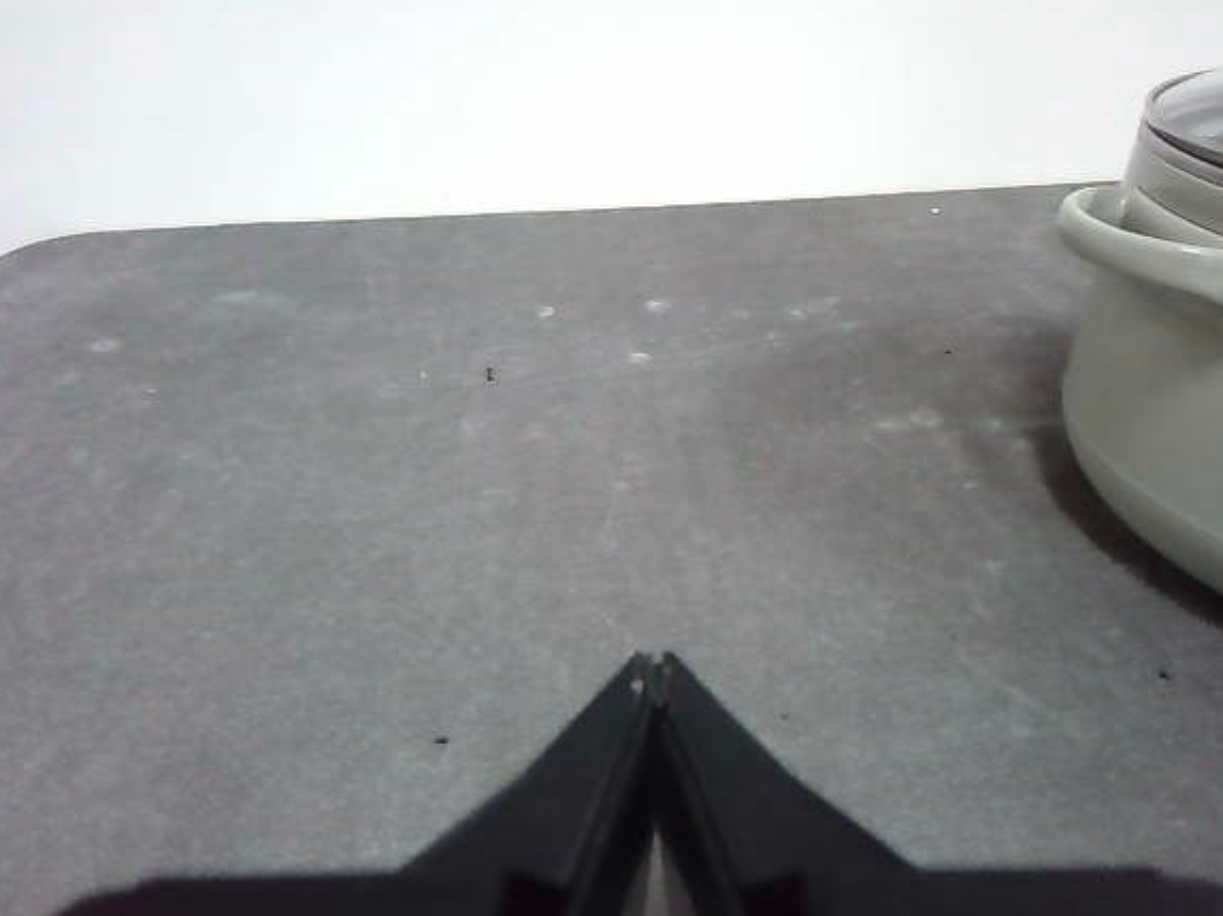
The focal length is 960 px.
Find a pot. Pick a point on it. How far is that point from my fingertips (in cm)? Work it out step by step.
Where the fingertips would meet: at (660, 723), depth ≈ 12.3 cm
Pot: at (1194, 429), depth ≈ 29.5 cm
Ahead = object depth − fingertip depth = 29.5 − 12.3 = 17.2 cm
Right of the fingertips ≈ 16.3 cm
Down from the fingertips ≈ -4.8 cm
Distance = √(ahead² + right² + down²) = √(17.2² + 16.3² + (-4.8)²) = 24.2 cm
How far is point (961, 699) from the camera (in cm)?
29.3
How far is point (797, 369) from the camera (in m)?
0.486
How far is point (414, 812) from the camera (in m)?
0.260
